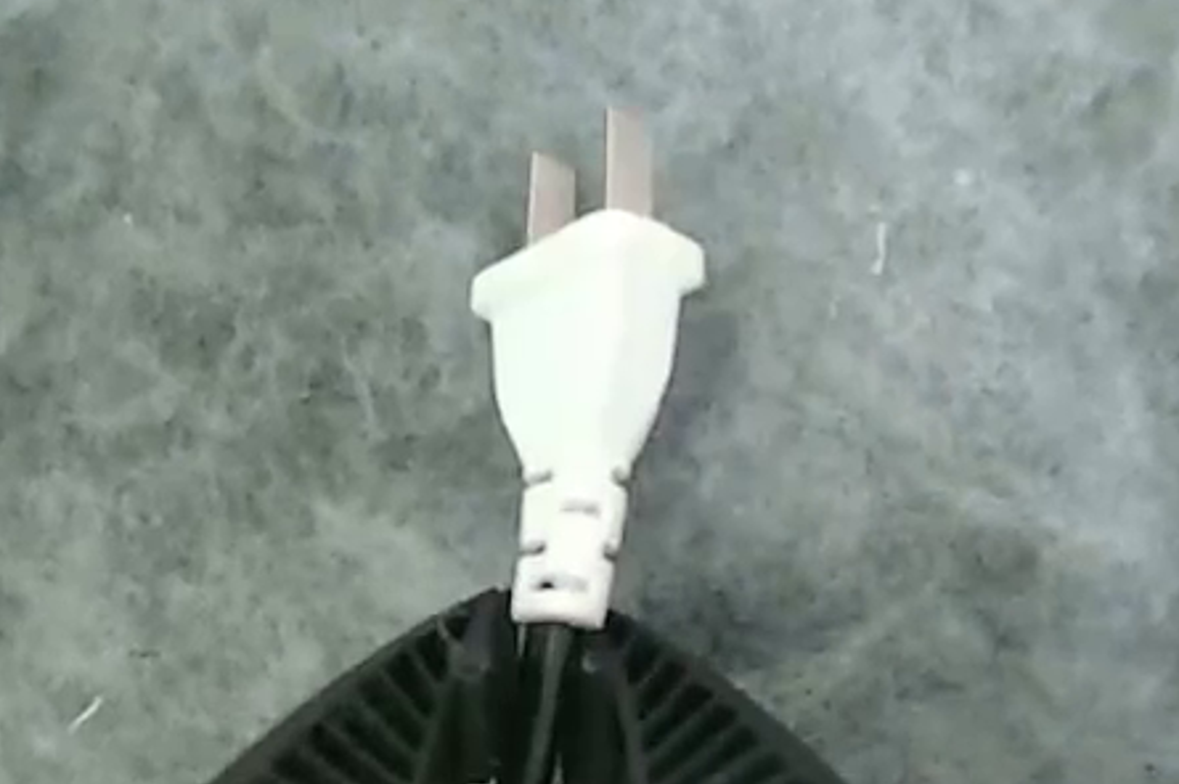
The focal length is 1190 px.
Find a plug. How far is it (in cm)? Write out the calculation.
Pixel: (584, 340)
Opposite edges: (494, 345), (664, 396)
Apparent span = √((664 − 494)² + (396 − 345)²) = 177 px
Real span ≈ 1.9 cm
Depth = focal length × real span ÷ apparent span = 1190 × 1.9 ÷ 177 = 12.8 cm
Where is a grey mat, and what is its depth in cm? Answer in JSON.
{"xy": [1084, 128], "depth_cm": 13.9}
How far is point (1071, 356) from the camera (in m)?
0.138
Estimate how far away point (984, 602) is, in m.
0.136
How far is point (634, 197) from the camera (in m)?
0.135
